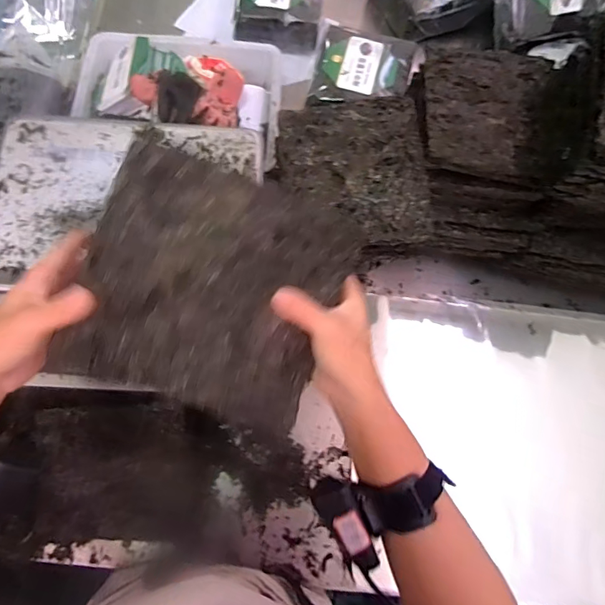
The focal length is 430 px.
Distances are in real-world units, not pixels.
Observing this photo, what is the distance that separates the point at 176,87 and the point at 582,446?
864 mm

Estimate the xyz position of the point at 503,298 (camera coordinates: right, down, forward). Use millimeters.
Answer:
(343, -12, 816)

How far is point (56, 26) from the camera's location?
1.515 meters

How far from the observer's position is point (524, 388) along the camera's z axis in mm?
797

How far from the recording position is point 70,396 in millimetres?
613

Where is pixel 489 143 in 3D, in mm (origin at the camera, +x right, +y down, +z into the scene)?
(237, -209, 581)

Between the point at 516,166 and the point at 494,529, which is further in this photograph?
the point at 494,529

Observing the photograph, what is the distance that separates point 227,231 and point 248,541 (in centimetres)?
53.5

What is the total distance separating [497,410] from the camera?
2.671 feet

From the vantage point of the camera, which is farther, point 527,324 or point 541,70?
point 527,324

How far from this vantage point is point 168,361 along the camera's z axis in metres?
0.321

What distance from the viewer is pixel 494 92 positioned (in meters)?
0.613

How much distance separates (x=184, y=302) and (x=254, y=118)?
55.2 cm

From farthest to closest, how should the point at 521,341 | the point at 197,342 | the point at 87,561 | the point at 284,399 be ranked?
the point at 521,341, the point at 87,561, the point at 284,399, the point at 197,342

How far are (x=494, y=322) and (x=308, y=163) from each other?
0.457 m

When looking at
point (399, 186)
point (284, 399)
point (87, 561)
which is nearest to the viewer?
point (284, 399)

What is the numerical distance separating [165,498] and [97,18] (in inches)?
44.57

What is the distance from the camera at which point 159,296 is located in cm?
31.1

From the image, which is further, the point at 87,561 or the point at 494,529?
the point at 494,529

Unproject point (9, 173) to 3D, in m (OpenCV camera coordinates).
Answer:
(-0.349, -0.153, 0.460)

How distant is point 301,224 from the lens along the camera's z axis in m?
0.336

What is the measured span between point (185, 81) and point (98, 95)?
0.237 meters

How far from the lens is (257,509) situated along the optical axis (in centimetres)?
68.3
